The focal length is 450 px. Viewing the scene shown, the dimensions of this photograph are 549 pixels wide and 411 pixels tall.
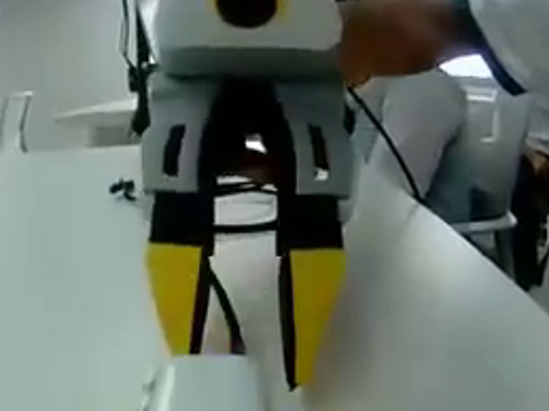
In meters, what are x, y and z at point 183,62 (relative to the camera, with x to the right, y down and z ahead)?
(-0.037, -0.061, 0.181)

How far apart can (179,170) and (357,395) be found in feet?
0.372

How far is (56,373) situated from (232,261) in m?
0.144

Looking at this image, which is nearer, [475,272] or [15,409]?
[15,409]

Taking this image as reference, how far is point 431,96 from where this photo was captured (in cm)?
92.8

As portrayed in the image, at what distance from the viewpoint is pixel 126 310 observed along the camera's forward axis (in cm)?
21.8

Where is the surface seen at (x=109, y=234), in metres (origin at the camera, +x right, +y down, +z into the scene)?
(-0.129, 0.022, 0.333)

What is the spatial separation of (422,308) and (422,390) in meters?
0.070

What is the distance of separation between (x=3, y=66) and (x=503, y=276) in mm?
5857

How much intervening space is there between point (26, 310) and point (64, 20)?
17.983 feet

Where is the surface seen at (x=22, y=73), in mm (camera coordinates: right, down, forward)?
(-3016, -1681, 4681)

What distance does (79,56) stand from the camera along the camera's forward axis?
15.520 feet

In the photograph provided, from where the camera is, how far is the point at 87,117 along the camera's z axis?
7.141 feet

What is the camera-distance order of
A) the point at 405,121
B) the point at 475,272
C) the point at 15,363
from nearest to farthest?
the point at 15,363
the point at 475,272
the point at 405,121

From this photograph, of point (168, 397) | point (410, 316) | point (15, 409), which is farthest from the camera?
point (410, 316)

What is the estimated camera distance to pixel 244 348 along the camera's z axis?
19.0 cm

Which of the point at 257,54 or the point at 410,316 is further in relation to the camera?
the point at 410,316

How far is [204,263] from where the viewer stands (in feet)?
0.550

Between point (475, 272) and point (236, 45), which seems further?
point (475, 272)

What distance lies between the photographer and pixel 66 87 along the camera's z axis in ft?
15.715

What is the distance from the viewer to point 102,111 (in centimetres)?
217.8

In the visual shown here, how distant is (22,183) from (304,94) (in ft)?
1.561

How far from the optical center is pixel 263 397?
103 mm
